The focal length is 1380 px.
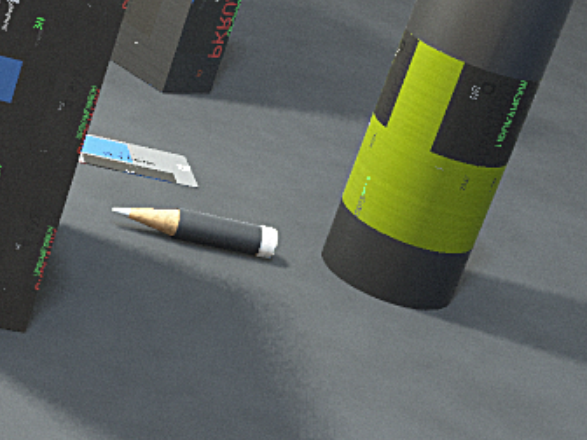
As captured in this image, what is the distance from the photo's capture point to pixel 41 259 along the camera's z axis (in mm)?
643

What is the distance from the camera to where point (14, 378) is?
24.34 inches

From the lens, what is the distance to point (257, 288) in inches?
31.25

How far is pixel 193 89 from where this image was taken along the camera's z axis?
1.098 metres

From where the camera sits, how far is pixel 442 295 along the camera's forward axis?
0.852 m

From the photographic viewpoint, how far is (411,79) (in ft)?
2.645

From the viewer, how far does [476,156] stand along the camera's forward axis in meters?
0.808

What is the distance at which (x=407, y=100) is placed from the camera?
0.808 m
